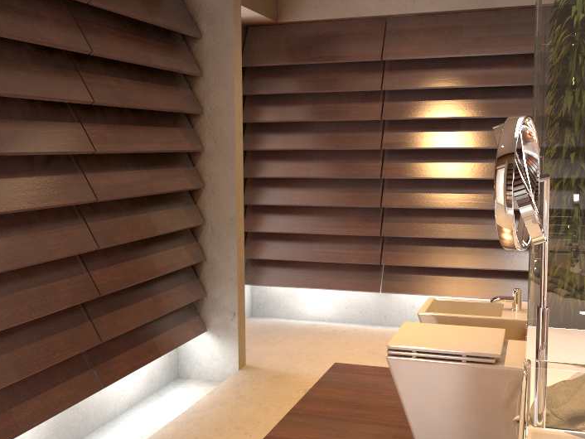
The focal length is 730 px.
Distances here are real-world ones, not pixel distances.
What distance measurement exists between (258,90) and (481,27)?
150cm

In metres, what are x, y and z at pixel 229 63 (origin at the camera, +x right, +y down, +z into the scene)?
(-0.31, -0.78, 3.68)

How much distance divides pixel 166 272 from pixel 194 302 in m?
0.50

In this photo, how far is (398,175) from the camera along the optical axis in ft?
15.6

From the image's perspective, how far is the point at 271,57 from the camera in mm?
4973

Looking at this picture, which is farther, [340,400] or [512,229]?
[340,400]

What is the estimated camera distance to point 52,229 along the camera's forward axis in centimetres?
268

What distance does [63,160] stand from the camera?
2789 mm

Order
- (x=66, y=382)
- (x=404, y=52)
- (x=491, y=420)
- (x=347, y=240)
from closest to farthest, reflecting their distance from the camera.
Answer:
1. (x=491, y=420)
2. (x=66, y=382)
3. (x=404, y=52)
4. (x=347, y=240)

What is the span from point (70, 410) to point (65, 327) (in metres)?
0.46

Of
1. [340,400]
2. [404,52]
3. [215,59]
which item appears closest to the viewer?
[340,400]

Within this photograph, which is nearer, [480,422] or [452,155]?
[480,422]

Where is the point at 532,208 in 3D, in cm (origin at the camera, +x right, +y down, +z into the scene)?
(30, -1, 93)

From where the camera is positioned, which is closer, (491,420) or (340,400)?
(491,420)

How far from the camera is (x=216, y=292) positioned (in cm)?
382

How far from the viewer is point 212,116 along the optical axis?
374 cm

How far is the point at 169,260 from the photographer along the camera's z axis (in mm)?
3487

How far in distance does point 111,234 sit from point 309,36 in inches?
98.6

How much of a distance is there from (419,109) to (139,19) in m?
2.14

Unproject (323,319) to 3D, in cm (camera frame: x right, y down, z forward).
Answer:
(22, 71, 519)

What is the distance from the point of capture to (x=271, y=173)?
5.04 m

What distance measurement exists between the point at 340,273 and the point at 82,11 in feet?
8.78

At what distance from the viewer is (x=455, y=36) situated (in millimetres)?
4627
